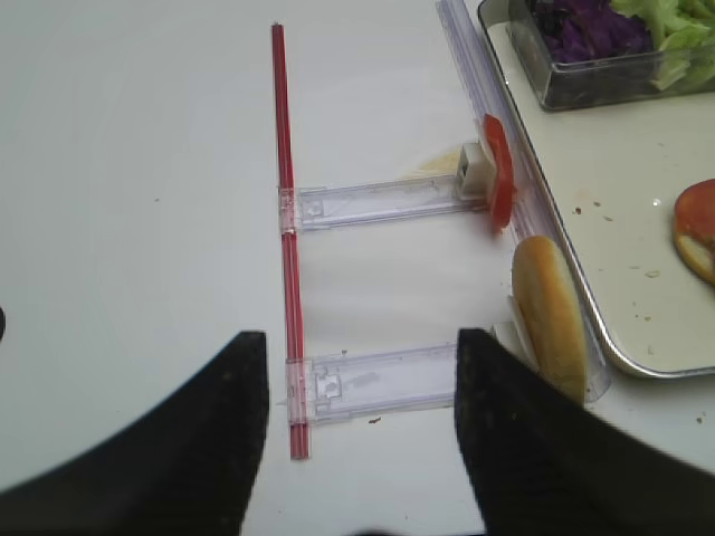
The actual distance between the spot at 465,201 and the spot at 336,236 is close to 9.9 centimetres.
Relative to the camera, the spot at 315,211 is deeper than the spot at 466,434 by 29.9 centimetres.
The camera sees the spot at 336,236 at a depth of 39.5 centimetres.
